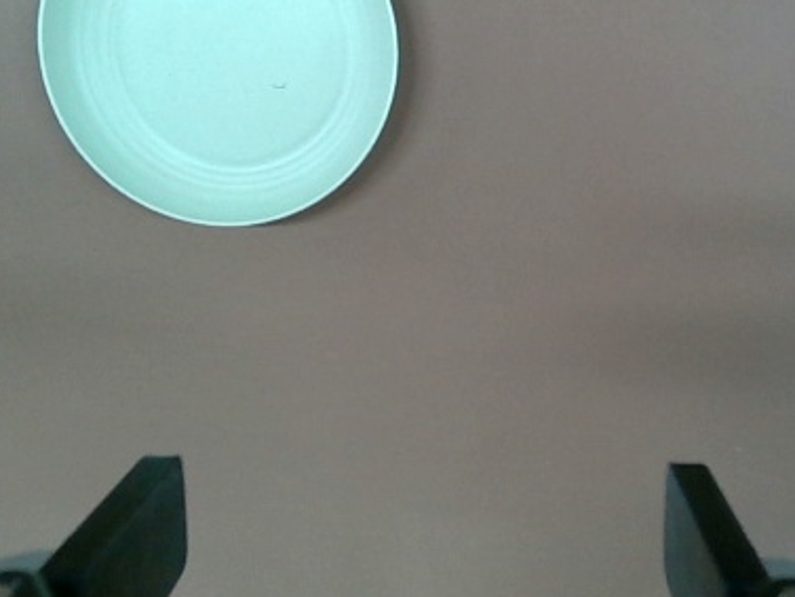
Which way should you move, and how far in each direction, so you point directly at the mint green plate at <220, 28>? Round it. left: 0.16 meters, then up: 0.12 meters
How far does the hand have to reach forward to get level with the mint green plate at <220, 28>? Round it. 0.38 meters
